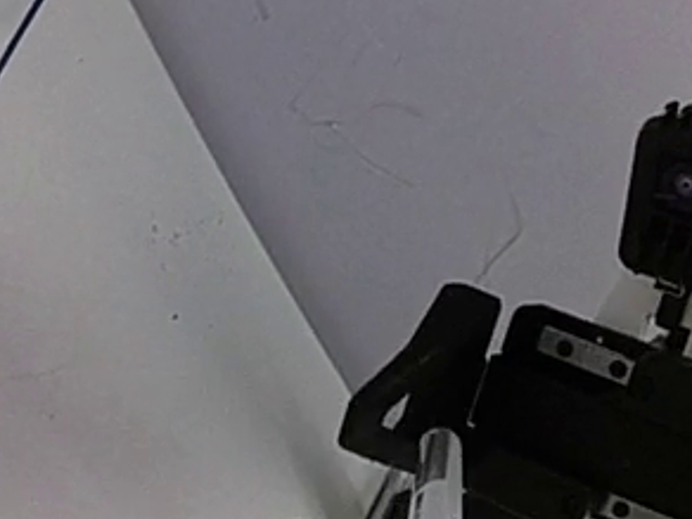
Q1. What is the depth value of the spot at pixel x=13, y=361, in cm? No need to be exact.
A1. Approximately 43 cm.

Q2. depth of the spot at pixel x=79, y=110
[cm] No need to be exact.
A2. Approximately 60 cm.

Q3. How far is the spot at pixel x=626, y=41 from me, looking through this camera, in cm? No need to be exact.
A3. Approximately 67 cm.

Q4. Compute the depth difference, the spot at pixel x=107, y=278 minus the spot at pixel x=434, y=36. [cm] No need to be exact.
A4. Approximately -18 cm.

